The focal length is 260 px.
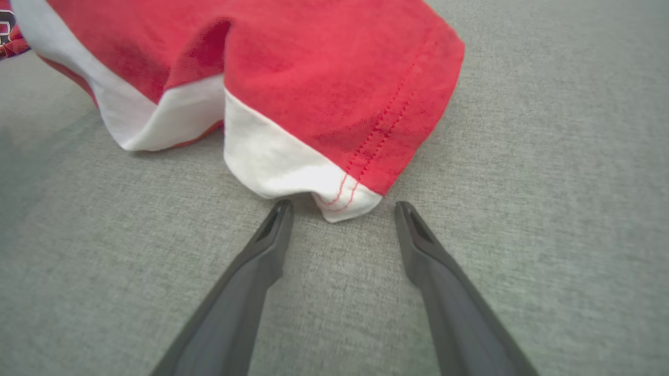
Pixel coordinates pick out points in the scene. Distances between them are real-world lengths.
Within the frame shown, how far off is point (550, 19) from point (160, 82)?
253mm

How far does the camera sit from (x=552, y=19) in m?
0.179

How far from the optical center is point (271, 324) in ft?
0.283

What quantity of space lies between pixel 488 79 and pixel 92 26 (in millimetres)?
189

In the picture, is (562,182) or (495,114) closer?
(562,182)

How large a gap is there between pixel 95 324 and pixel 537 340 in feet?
0.502

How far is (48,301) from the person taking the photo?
4.00 inches

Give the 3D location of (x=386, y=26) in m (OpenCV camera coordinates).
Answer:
(0.019, -0.060, 0.097)

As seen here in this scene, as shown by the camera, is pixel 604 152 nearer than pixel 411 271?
No

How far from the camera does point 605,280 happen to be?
80 mm

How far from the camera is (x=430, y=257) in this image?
7.6 centimetres

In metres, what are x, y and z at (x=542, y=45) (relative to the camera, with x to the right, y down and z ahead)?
(0.131, -0.089, 0.158)

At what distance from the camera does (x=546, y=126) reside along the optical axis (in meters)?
0.117

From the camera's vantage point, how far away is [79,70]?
10.8cm

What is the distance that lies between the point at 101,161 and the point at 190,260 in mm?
96

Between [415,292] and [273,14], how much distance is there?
0.352 ft

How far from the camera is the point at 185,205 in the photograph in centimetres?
11.7

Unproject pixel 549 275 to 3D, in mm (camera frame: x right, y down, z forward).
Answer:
(71, 29, 83)

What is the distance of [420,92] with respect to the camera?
0.301ft

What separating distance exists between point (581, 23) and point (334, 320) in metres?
0.251
